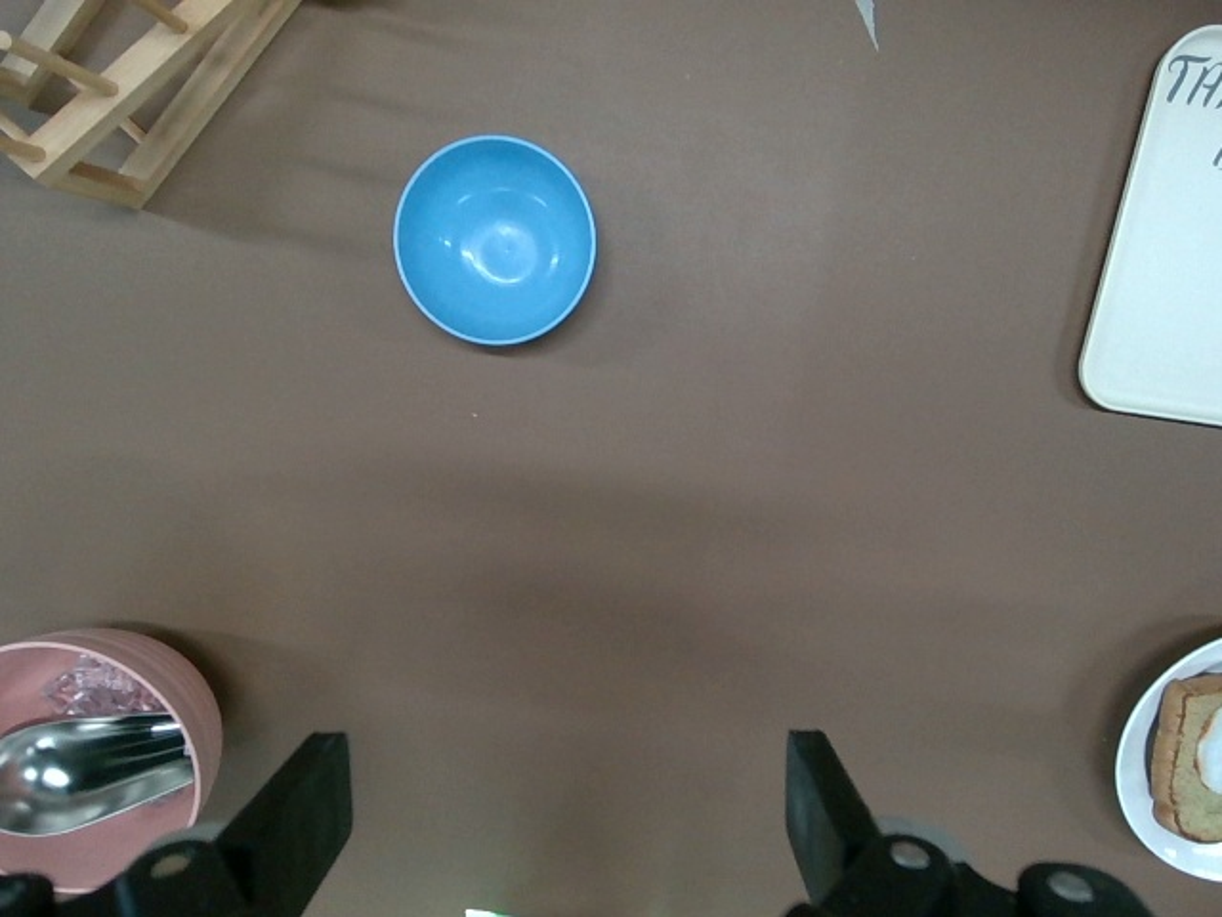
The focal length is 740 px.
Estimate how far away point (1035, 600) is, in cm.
58.5
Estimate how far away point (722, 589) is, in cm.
58.6
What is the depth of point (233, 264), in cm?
54.3
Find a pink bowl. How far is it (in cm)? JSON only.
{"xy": [134, 820], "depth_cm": 57.9}
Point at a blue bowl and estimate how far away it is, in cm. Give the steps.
Position in the image: (497, 241)
Endpoints: (495, 136), (495, 346)
Size in pixels = 346 - 136 = 210 px
Physical size ≈ 13.6 cm
Distance from the camera = focal length × physical size / size in pixels = 740 × 13.6 / 210 = 47.9 cm
